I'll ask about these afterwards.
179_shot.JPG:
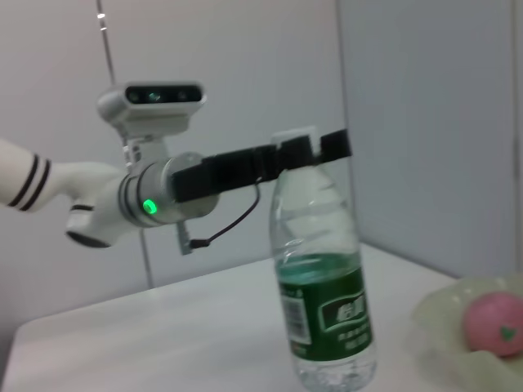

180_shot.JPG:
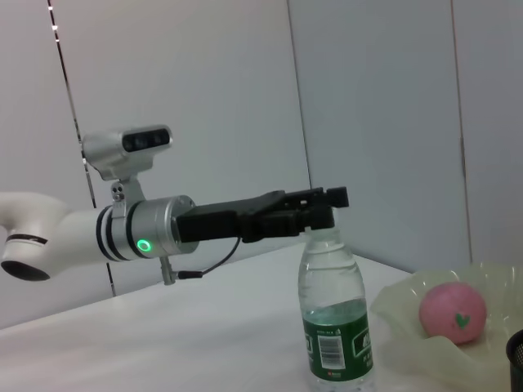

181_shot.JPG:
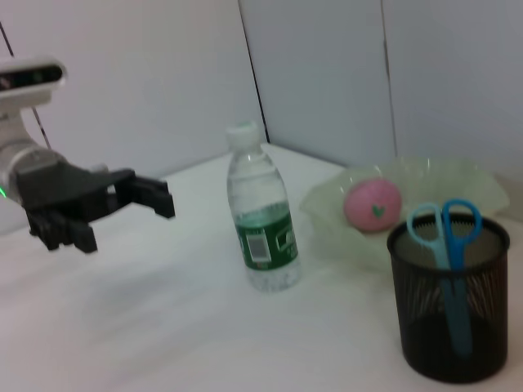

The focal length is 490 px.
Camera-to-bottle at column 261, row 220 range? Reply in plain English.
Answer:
The camera is 488 mm from the bottle at column 261, row 220.
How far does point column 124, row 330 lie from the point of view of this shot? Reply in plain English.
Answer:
Depth: 514 mm.
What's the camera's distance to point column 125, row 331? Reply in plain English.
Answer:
510 mm or so.
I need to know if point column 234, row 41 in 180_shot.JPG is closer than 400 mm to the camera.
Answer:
No.
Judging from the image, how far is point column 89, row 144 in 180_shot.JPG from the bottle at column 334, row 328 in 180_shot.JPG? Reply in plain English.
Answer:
Looks like 280 mm.
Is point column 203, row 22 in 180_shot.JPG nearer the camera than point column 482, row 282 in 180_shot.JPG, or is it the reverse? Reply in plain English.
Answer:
That would be point column 482, row 282 in 180_shot.JPG.
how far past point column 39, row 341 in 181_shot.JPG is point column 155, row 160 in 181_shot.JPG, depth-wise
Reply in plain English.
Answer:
That's about 426 mm.
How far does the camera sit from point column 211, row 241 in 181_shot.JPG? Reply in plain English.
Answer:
Roughly 666 mm from the viewpoint.
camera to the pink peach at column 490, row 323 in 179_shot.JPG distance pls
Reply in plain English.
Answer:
I'd estimate 487 mm.
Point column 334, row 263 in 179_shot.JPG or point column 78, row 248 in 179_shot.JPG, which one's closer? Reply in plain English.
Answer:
Point column 334, row 263 in 179_shot.JPG, by the look of it.
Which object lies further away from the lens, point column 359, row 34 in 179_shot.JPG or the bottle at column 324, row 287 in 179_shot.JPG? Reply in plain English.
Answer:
The more distant is point column 359, row 34 in 179_shot.JPG.
